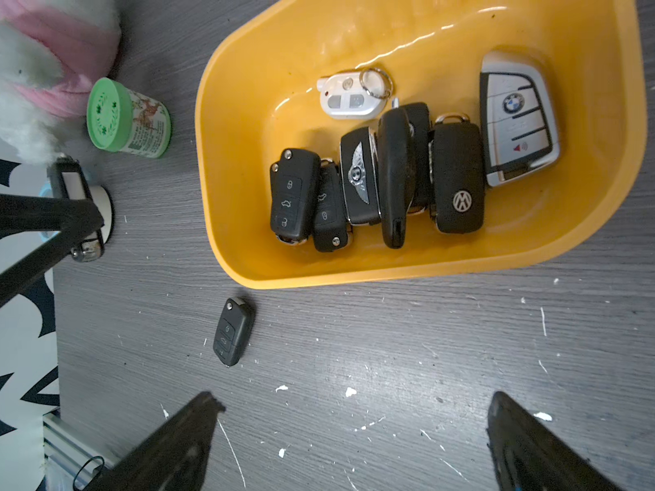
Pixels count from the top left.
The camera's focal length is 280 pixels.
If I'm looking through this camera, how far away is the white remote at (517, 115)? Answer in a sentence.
The white remote at (517, 115) appears at a camera distance of 15.7 cm.

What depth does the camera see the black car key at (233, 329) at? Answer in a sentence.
In camera coordinates, the black car key at (233, 329) has a depth of 27.6 cm.

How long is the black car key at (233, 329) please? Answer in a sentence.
The real-world length of the black car key at (233, 329) comes to approximately 7.0 cm.

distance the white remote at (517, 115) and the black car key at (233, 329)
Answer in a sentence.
The estimated distance from the black car key at (233, 329) to the white remote at (517, 115) is 28.7 cm.

